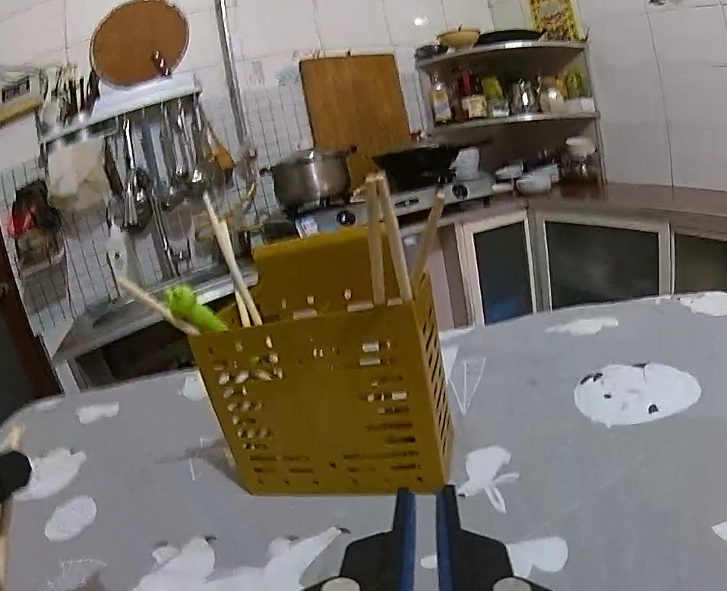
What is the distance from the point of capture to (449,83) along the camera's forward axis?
192.2cm

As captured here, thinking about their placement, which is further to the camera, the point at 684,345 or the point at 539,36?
the point at 539,36

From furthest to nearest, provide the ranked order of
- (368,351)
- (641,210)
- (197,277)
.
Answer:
(197,277)
(641,210)
(368,351)

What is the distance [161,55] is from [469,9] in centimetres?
144.9

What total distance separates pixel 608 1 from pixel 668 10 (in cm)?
28.4

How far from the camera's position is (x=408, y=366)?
262mm

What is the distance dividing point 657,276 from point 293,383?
126.7 cm

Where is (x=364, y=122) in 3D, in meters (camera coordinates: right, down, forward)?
(-0.012, -0.709, 1.830)

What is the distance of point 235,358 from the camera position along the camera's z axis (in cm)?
28.8

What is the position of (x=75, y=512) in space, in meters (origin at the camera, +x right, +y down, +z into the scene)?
(-0.270, 0.178, 0.333)

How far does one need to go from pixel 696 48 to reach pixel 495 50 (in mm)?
804

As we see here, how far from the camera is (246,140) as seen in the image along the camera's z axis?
1621 millimetres

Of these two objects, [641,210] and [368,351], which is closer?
[368,351]

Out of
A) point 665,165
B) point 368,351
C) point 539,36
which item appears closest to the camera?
point 368,351

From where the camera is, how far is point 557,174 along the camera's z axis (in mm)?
1848

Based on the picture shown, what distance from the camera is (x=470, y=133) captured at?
2009 mm

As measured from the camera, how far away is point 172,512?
315 millimetres

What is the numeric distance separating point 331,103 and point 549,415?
1.69 m

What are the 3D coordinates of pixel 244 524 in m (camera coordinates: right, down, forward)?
(-0.086, 0.153, 0.288)

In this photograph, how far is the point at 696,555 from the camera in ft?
0.55

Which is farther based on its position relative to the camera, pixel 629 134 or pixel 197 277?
pixel 629 134

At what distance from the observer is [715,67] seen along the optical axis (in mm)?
1191

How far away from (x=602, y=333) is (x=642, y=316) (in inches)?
2.66
